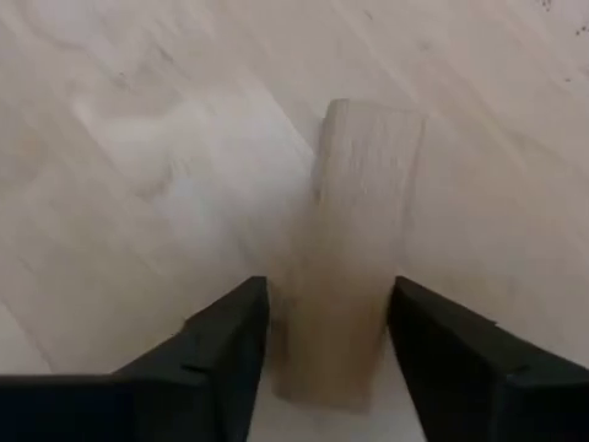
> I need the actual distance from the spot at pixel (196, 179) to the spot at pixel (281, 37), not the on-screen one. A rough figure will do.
2 in
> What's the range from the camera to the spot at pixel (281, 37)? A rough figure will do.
4 in
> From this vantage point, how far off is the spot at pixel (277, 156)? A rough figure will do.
4 in
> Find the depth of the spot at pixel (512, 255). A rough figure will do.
4 in
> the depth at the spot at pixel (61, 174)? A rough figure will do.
4 in
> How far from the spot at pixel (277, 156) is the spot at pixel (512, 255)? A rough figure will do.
3 in
